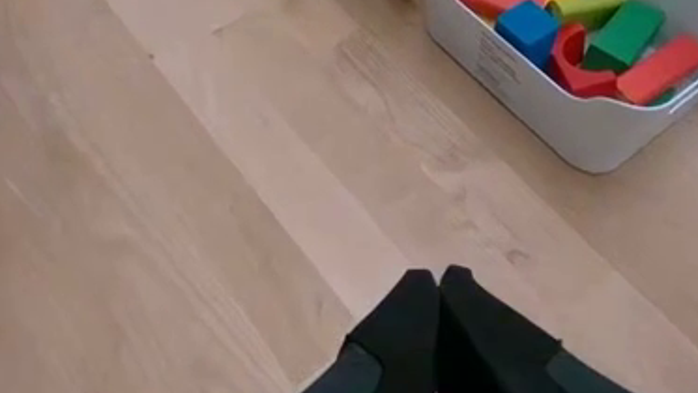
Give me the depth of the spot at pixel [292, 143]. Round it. About 41 centimetres.
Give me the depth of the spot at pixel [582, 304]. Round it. About 35 centimetres.
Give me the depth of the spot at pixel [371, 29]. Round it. About 46 centimetres.
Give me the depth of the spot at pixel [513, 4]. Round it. About 40 centimetres.
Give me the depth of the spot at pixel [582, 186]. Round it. About 39 centimetres.
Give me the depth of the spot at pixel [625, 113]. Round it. About 33 centimetres.
